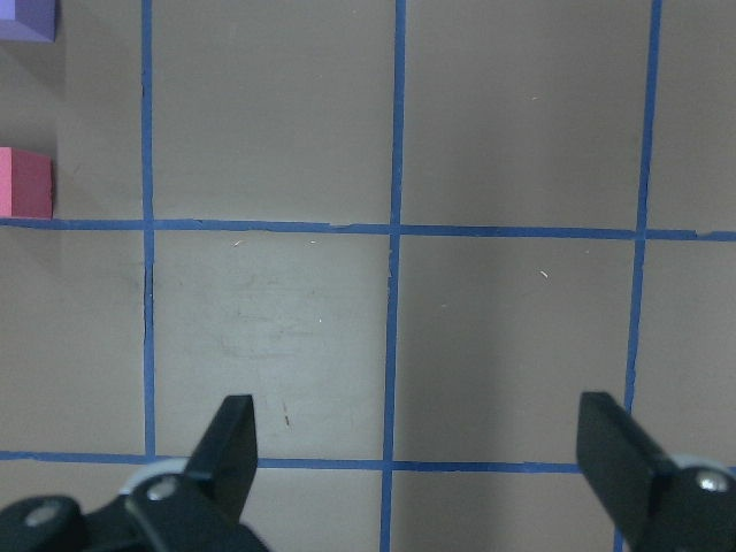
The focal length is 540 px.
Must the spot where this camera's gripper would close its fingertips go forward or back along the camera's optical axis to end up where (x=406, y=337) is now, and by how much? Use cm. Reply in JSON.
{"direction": "forward", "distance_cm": 37.3}

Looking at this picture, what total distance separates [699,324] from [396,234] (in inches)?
12.39

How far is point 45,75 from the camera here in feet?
1.67

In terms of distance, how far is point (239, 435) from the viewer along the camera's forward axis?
5.08 inches

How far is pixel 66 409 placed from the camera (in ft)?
1.77

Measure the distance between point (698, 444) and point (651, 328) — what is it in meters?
0.13

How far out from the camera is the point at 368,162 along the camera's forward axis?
0.52m

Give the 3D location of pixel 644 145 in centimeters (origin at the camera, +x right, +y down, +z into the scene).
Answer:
(25.7, -12.4, 51.6)

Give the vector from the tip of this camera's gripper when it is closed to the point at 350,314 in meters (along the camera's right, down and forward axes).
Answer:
(-0.038, 0.001, 0.371)

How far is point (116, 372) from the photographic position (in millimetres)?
535

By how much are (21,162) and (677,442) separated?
26.71 inches

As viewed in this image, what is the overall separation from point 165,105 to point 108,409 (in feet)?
1.00

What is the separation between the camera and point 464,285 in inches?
20.78

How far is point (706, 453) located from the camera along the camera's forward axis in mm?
544

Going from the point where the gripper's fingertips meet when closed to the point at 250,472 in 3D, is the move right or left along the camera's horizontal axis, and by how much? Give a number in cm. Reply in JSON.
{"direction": "left", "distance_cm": 4.4}

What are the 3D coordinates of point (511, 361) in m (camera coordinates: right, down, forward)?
(0.133, 0.087, 0.535)

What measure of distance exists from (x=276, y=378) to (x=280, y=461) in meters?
0.09

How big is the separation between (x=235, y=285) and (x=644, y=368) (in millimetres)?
414

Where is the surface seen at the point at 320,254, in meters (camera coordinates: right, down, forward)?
(-0.056, -0.019, 0.525)

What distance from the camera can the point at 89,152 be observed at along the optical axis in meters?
0.52

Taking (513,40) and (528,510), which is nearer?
(513,40)

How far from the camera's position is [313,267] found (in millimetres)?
526

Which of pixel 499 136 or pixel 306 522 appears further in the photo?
pixel 306 522

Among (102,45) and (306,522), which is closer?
(102,45)

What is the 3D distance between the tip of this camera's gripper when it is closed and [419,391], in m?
0.39
